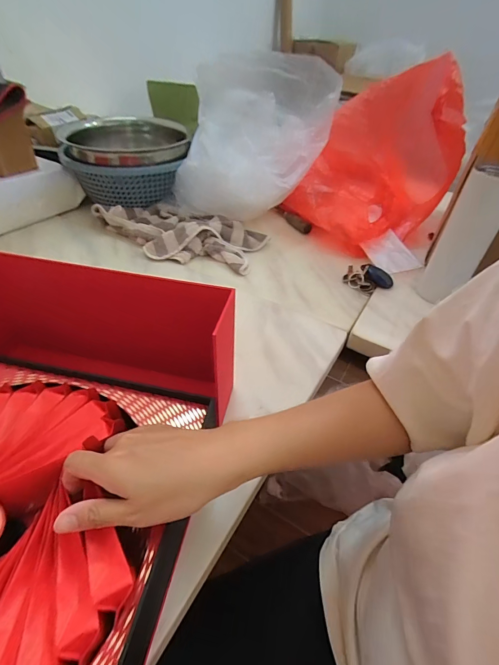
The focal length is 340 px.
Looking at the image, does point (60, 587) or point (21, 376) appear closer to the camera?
point (60, 587)

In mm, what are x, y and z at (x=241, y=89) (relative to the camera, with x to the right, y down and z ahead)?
(-18, -536, 743)

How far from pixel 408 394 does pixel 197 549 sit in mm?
237

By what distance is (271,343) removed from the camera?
1.633 ft

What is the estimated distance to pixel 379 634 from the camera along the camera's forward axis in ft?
1.050

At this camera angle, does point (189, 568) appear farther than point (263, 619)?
No

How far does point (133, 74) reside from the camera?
1196 millimetres

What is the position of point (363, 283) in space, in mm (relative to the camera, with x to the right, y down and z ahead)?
(203, -87, 601)

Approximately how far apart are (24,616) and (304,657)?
34.6cm

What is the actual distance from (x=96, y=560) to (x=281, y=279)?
0.503m

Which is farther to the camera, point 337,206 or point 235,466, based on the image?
point 337,206

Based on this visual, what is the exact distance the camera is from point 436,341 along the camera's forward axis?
25.4 centimetres

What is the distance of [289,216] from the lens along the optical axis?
80.0 cm

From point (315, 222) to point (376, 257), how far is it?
0.149 metres

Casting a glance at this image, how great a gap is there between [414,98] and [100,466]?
100.6 cm

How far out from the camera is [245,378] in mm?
436

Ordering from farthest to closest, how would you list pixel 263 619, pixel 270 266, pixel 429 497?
pixel 270 266 → pixel 263 619 → pixel 429 497

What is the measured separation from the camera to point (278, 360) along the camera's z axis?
47.2 centimetres

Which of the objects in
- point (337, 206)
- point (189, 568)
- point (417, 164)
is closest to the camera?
point (189, 568)

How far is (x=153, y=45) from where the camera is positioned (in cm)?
99.0

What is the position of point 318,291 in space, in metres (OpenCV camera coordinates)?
(0.124, -0.074, 0.602)

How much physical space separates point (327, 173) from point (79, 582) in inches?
33.68

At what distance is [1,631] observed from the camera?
0.695 ft
